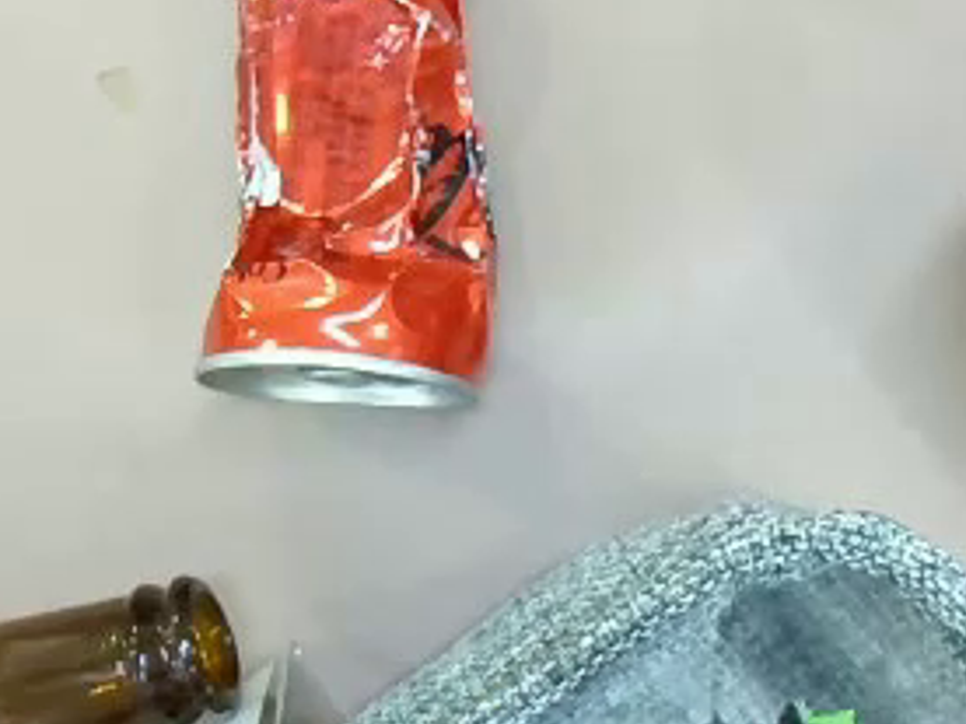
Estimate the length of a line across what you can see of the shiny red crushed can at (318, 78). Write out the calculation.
Physical size ≈ 4.3 cm
Endpoints: (235, 73), (469, 89)
Apparent size = √((469 − 235)² + (89 − 73)²) = 235 px
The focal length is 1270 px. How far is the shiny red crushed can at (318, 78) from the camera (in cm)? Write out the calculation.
Distance = focal length × physical size ÷ apparent size = 1270 × 4.3 ÷ 235 = 23.2 cm
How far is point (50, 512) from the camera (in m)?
0.263
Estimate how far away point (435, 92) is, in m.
0.219
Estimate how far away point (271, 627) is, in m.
0.254
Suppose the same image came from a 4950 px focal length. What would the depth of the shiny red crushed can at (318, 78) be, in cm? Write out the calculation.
Distance = focal length × physical size ÷ apparent size = 4950 × 4.3 ÷ 235 = 90.6 cm
